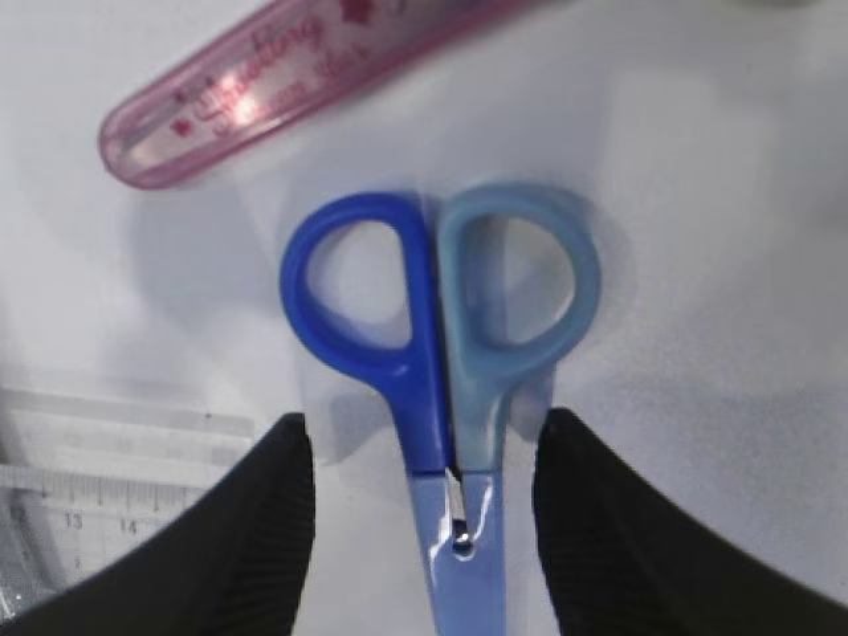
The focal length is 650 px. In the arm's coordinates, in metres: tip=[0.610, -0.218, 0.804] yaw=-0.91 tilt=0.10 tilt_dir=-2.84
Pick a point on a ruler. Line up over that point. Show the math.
Ruler: pixel (80, 505)
Spot straight below the gripper: (420, 429)
Gap right in the image ≈ -0.061 m
Gap up in the image ≈ -0.011 m
Image right, in the arm's axes = (cos(yaw), sin(yaw)) = (cos(-0.91), sin(-0.91)) = (0.614, -0.790)
Image up, in the arm's axes = (-sin(yaw), cos(yaw)) = (0.790, 0.614)
Move = gap right × image right + gap up × image up = -0.061 × (0.614, -0.790) + (-0.011) × (0.790, 0.614) = (-0.046, 0.041) m
New position = tip + move = (0.610, -0.218) + (-0.046, 0.041) = (0.564, -0.177) m
Length of the move = √((-0.046)² + 0.041²) = 0.062 m
Lined up already (within 0.02 m)? 0.062 ≥ 0.02, so no
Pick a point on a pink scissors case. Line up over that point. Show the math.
Pink scissors case: pixel (286, 86)
Spot straight below the gripper: (420, 429)
Gap right in the image ≈ -0.020 m
Gap up in the image ≈ 0.061 m
Image right, in the arm's axes = (cos(yaw), sin(yaw)) = (cos(-0.91), sin(-0.91)) = (0.614, -0.790)
Image up, in the arm's axes = (-sin(yaw), cos(yaw)) = (0.790, 0.614)
Move = gap right × image right + gap up × image up = -0.020 × (0.614, -0.790) + 0.061 × (0.790, 0.614) = (0.036, 0.053) m
New position = tip + move = (0.610, -0.218) + (0.036, 0.053) = (0.646, -0.165) m
Length of the move = √(0.036² + 0.053²) = 0.064 m
Lined up already (within 0.02 m)? 0.064 ≥ 0.02, so no
